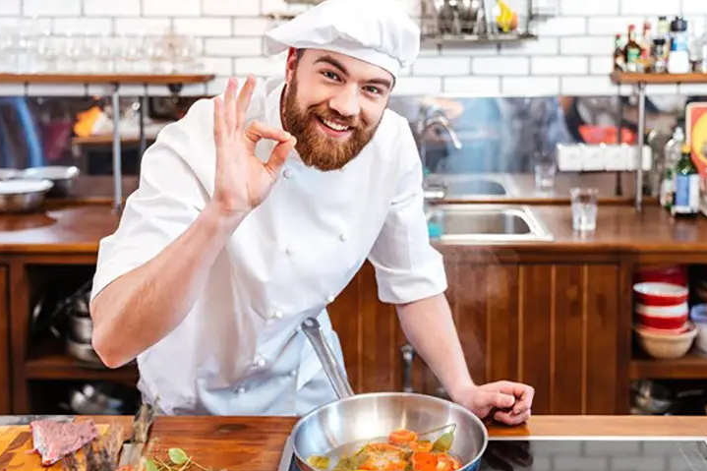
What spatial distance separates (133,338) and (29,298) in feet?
7.04

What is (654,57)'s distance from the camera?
459 cm

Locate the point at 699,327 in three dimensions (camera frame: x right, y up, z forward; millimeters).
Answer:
(1337, -357, 4152)

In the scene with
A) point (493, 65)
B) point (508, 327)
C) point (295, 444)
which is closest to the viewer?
point (295, 444)

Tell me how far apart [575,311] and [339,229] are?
5.39 feet

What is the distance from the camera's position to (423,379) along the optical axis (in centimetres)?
420

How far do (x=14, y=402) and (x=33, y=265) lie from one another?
526mm

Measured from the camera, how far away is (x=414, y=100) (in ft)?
15.7

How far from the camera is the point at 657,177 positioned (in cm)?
484

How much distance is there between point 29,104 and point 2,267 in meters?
1.10

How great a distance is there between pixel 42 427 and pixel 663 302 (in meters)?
2.64

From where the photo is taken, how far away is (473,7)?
15.0 feet

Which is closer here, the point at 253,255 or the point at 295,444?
the point at 295,444

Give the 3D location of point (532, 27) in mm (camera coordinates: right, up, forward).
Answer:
(794, 925, 4777)

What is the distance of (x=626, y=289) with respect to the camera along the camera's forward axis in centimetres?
400

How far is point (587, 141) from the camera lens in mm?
4816

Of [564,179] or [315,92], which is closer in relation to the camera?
[315,92]

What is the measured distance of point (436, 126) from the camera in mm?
4783

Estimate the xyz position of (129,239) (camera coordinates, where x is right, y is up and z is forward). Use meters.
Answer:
(-0.47, -0.01, 2.27)

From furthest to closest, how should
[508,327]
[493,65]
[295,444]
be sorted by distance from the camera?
[493,65], [508,327], [295,444]

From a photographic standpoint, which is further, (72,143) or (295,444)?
(72,143)

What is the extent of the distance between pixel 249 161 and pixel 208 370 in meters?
0.83

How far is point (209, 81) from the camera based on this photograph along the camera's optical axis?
482cm
